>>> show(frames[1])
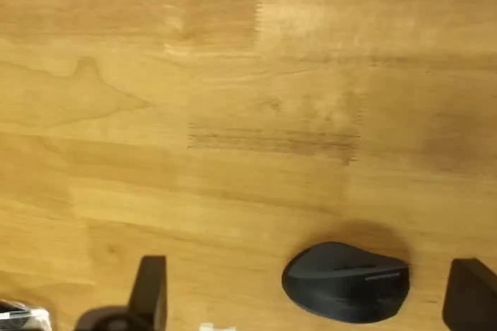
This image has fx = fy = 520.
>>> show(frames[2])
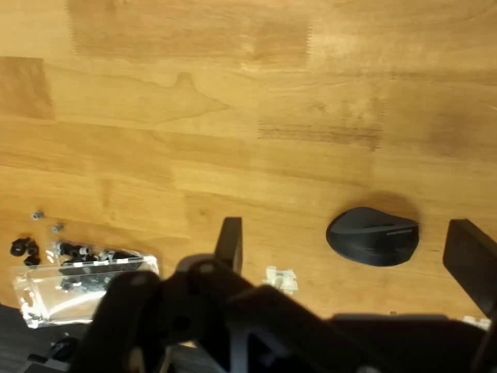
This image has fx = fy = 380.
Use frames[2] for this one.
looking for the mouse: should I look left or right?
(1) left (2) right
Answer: 2
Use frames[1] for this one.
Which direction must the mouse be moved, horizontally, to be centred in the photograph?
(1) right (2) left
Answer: 2
